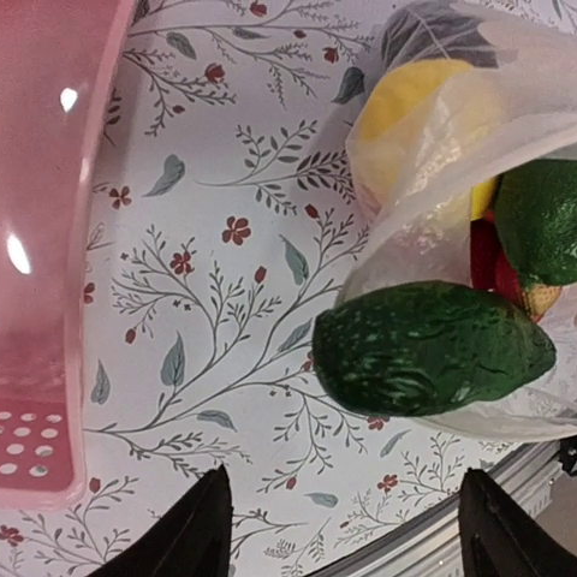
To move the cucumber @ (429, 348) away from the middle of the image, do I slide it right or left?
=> Right.
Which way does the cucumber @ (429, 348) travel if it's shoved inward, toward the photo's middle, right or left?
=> Left.
